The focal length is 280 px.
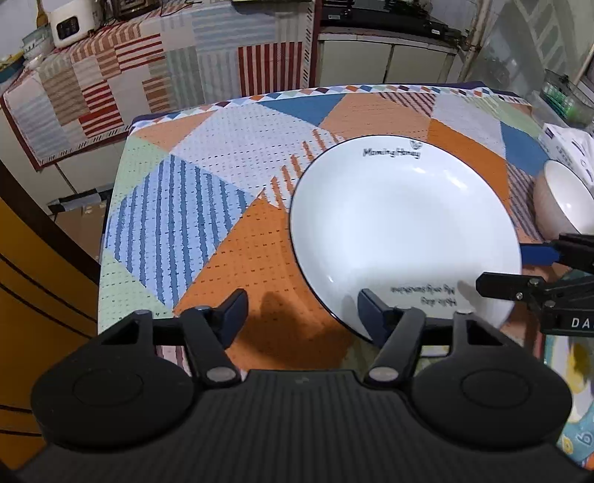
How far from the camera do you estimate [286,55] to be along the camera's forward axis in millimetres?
923

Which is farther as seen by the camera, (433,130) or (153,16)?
(153,16)

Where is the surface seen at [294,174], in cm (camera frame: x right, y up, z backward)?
(-0.5, 5.1, -25.9)

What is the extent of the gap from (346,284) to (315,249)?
0.033m

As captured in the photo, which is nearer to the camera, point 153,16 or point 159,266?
point 159,266

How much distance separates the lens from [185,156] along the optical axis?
10.66 inches

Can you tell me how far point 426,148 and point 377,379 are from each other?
246mm

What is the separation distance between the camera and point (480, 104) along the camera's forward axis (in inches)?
14.81

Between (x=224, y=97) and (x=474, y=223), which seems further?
(x=224, y=97)

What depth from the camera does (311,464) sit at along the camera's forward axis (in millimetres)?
34

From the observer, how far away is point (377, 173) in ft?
0.811

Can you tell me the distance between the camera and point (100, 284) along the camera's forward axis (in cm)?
19.1

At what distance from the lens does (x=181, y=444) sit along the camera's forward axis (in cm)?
3.5

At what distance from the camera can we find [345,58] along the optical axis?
0.991 metres

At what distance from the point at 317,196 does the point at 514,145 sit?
35.3 cm

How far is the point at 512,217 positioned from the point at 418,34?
1190mm

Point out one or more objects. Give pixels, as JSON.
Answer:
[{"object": "tissue pack", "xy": [568, 141]}, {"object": "blue egg plate", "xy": [575, 389]}]

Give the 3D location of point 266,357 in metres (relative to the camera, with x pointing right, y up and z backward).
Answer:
(-0.023, -0.087, -0.171)
